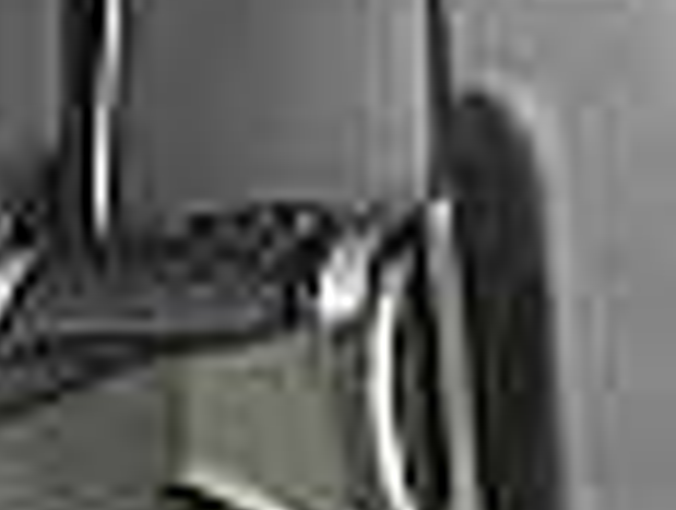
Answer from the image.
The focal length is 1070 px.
Is it the spot at pixel 65,504 or the spot at pixel 124,53 that's closer to the camera? Answer in a sentence.
=> The nearer one is the spot at pixel 65,504.
I want to know how far the spot at pixel 373,53 is from the spot at pixel 17,468. Answer in a sentence.
=> I get 298 millimeters.
distance from camera to the spot at pixel 17,468? Tell me briefly.
=> Approximately 225 millimeters.
what depth is the spot at pixel 575,278 at
Answer in a sentence.
=> The spot at pixel 575,278 sits about 411 millimeters away.
Find the distance between the spot at pixel 527,219 and the camera. Tell me briefly.
=> Around 416 millimeters.
Are the camera and the spot at pixel 290,409 more than 700 millimeters apart?
=> no
Say how far the spot at pixel 527,219 is from the spot at pixel 290,409. Answer in a sentence.
=> I get 139 millimeters.
